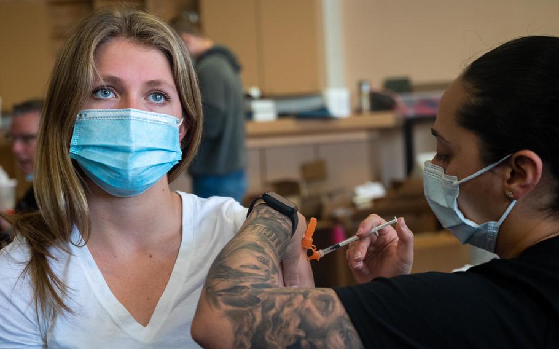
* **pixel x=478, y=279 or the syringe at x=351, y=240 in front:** pixel x=478, y=279
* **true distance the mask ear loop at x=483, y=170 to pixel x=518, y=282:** 133 millimetres
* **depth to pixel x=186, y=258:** 1170 millimetres
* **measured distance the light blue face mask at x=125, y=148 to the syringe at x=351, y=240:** 300 millimetres
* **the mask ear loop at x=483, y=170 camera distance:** 1014 millimetres
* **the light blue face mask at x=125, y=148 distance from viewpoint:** 1144 millimetres
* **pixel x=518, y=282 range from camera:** 951 millimetres
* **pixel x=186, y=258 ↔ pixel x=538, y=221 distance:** 433 millimetres
